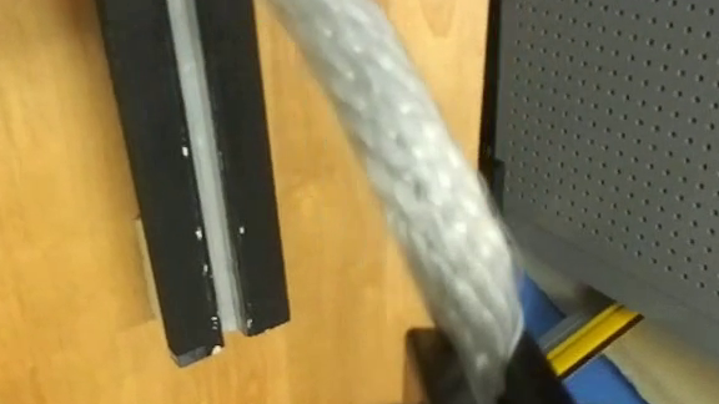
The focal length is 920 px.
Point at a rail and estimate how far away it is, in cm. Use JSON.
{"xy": [145, 91], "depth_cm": 39.7}
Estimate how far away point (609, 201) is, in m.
1.225
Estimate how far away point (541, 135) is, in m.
1.295
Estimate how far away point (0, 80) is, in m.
0.421
